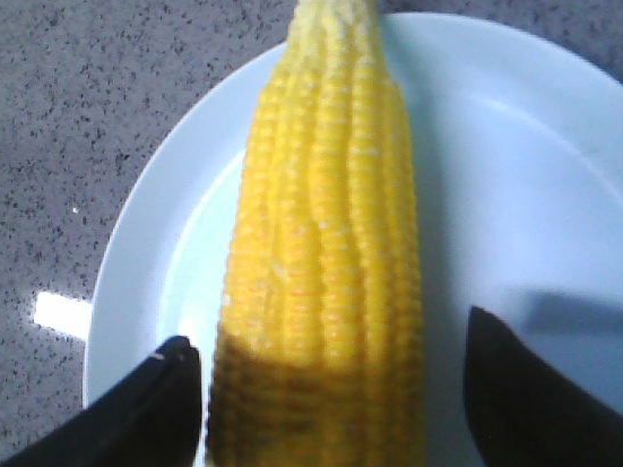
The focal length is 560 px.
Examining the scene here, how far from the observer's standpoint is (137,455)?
8.4 cm

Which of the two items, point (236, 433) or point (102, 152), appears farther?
point (102, 152)

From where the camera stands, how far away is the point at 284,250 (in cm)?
11.9

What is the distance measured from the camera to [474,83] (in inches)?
5.64

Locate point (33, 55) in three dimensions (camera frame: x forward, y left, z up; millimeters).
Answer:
(271, 134, 85)

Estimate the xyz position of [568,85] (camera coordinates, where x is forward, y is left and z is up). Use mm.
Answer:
(124, -58, 33)

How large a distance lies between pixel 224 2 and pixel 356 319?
0.151 meters

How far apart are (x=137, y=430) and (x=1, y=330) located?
0.640 ft

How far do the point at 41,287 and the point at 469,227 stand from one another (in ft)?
0.596

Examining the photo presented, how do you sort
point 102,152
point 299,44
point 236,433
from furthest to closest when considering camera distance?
point 102,152 > point 299,44 > point 236,433

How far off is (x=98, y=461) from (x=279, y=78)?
0.319ft

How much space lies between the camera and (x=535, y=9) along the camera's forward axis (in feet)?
0.485

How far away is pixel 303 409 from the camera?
0.359 feet

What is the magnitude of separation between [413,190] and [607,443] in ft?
0.242

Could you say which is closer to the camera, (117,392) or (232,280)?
(117,392)

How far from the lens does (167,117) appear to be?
0.713 feet

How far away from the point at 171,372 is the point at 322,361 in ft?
0.097

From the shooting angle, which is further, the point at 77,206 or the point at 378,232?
the point at 77,206

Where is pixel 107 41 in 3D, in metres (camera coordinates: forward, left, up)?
(0.244, 0.088, 0.084)

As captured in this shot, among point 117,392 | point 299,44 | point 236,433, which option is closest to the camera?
point 117,392

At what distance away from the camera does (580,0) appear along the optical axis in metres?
0.142

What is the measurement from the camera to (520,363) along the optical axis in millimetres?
94

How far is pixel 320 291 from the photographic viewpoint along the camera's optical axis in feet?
0.374
